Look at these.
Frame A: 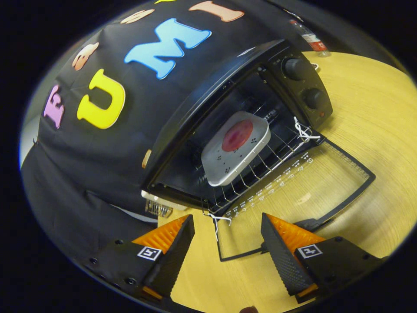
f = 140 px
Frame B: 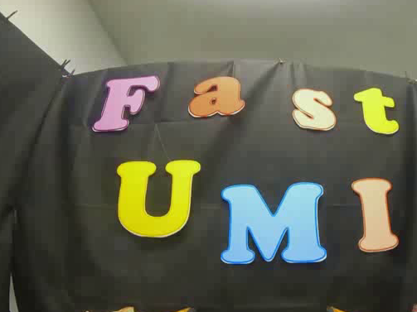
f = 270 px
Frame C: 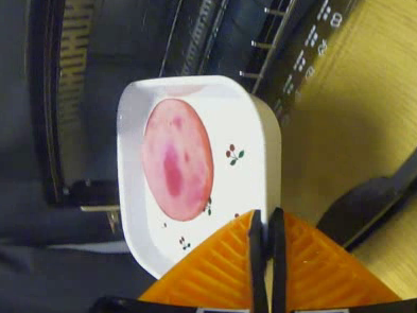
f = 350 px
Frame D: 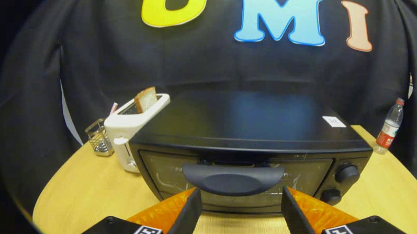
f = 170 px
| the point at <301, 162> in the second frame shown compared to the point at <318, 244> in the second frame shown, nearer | point at <318, 244> in the second frame shown |
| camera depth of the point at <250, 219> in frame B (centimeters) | 88.3 |
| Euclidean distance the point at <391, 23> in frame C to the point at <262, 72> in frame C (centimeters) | 9.4 |
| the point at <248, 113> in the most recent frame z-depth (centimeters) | 24.5 |
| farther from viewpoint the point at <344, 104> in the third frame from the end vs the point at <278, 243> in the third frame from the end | point at <344, 104> in the third frame from the end |
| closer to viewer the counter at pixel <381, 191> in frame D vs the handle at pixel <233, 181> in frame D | handle |
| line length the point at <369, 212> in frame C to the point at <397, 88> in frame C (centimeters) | 8.3 |
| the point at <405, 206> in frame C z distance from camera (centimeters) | 18.3 |
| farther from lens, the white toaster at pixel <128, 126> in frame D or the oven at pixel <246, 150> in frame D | white toaster |
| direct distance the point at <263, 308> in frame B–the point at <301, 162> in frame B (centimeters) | 61.8 |
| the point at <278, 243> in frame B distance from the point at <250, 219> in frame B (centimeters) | 13.2 |
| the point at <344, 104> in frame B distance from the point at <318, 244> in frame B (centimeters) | 73.4 |
